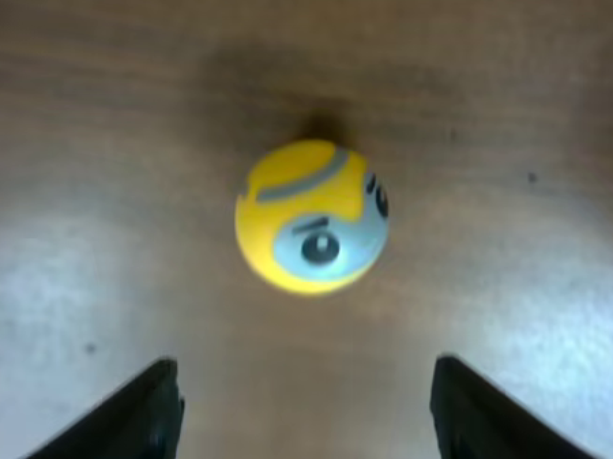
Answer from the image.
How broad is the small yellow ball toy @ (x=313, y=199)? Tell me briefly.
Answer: Approximately 2.1 inches.
